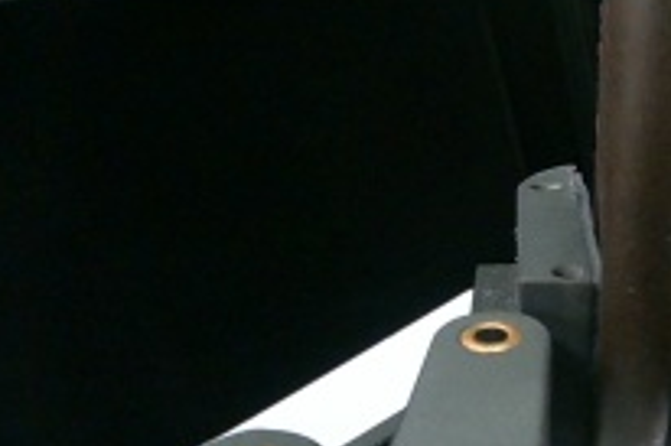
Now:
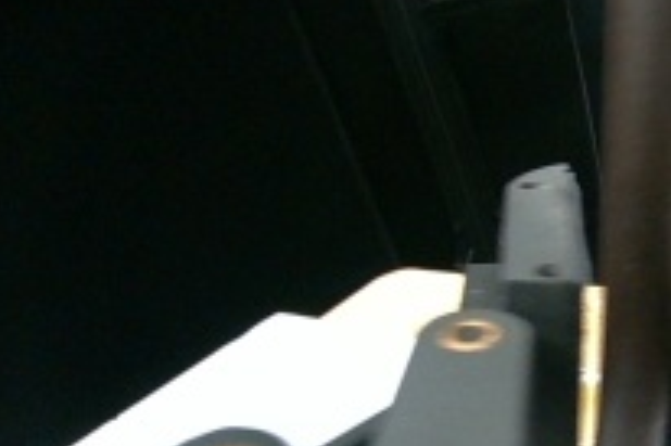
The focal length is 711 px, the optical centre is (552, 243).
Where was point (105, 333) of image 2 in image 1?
[301, 256]
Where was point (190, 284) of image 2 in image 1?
[369, 223]
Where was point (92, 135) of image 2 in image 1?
[312, 88]
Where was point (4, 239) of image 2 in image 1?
[239, 169]
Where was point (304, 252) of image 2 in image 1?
[461, 206]
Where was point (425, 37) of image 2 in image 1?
[591, 24]
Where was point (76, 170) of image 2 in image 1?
[297, 117]
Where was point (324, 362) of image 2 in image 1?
hidden
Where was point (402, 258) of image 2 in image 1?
hidden
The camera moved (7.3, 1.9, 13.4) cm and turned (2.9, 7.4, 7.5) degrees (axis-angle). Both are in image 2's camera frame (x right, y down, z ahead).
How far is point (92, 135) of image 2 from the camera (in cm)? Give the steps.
In image 1: (312, 88)
Lens distortion: small
Corrected for the turn = (312, 88) rotated by (-2.9, -7.4, -7.5) degrees = (190, 158)
Parallax in x = 190 - 92 = 98 px
Pixels from centre = 190 - 552 = -362 px
Depth = (focal length * move right - pixels from centre * move ahead) / parallax = (711 * 7.3 - (-362) * 13.4) / 98 = (5190.3 - (-4850.8)) / 98 = 10041.1 / 98 = 102.5 cm
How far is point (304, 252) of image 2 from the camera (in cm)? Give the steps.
In image 1: (461, 206)
Lens distortion: small
Corrected for the turn = (461, 206) rotated by (-2.9, -7.4, -7.5) degrees = (364, 260)
Parallax in x = 364 - 304 = 60 px
Pixels from centre = 364 - 552 = -188 px
Depth = (focal length * move right - pixels from centre * move ahead) / parallax = (711 * 7.3 - (-188) * 13.4) / 60 = (5190.3 - (-2519.2)) / 60 = 7709.5 / 60 = 128.5 cm
